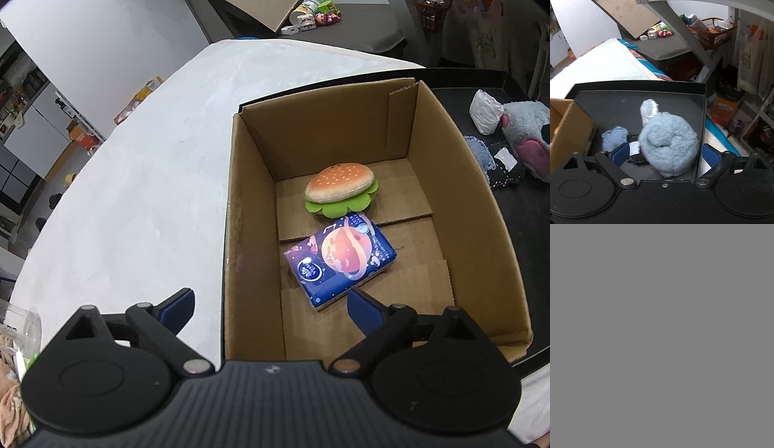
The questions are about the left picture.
Is the blue tissue pack at [339, 256] less than 40cm away from where the picture was taken? (Y/N)
Y
Work out whether the plush burger at [339, 190] or the white-covered table at [137, 193] is the more distant one.
The white-covered table
The cardboard box at [482, 221] is how far from the camera?
11.0cm
Has point [439, 415] got more than 1.5cm of space between it and the camera? (Y/N)
Y
Order point [221, 33] and point [257, 26] by distance to the camera: which is closest?
Point [257, 26]
What is the depth value of point [234, 398]?
4.6cm
What depth would a depth sensor at the camera report for point [357, 46]?
39.0cm
